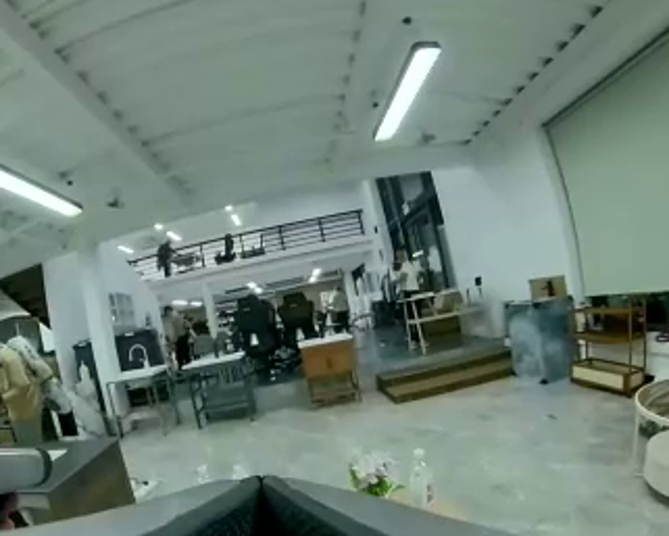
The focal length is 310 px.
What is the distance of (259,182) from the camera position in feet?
12.760

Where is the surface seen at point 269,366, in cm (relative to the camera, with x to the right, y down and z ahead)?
(-88.7, 137.1, 418.3)

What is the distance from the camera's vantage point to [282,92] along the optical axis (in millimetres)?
2515

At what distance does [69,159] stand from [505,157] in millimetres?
4659

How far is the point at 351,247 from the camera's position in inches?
198.48

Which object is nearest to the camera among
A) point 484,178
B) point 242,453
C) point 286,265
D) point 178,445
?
point 242,453

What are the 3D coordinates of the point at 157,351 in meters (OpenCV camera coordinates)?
(-2.343, 1.068, 3.623)

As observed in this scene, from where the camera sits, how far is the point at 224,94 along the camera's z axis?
7.573 feet

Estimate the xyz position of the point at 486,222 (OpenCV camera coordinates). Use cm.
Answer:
(211.5, -67.0, 437.6)

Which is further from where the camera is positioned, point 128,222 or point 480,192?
point 480,192

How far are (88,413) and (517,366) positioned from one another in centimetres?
512.4

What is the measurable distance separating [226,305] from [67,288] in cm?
249.9

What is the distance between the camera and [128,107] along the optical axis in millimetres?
2008

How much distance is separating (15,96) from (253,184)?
2733mm

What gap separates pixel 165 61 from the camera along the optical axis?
1.775 metres

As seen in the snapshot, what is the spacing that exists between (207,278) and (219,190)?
1.487 m

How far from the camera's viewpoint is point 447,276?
5.119 m

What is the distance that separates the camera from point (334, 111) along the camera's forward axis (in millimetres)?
2972

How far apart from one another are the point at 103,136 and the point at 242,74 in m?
1.259

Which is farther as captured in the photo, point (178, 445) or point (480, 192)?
point (480, 192)

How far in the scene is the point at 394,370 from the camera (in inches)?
147.68

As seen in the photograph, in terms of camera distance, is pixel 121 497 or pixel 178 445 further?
pixel 178 445

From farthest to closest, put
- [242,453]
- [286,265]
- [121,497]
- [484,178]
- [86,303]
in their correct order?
[286,265] > [484,178] > [86,303] > [242,453] > [121,497]
